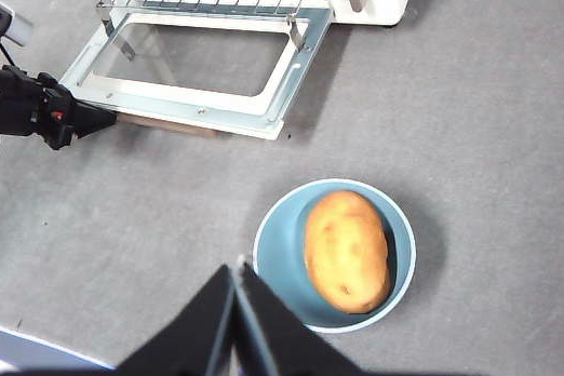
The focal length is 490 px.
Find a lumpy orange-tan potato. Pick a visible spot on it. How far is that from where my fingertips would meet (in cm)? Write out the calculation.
Where the fingertips would meet: pixel (238, 274), depth ≈ 13.4 cm
Lumpy orange-tan potato: pixel (348, 251), depth ≈ 35.7 cm
Forward = object depth - fingertip depth = 35.7 - 13.4 = 22.3 cm
Right of the fingertips ≈ 8.1 cm
Down from the fingertips ≈ 2.6 cm
Straight-line distance = √(forward² + right² + down²) = √(22.3² + 8.1² + 2.6²) = 23.9 cm
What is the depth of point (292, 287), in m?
0.41
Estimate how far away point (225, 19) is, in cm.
55.0
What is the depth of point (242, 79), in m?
0.55
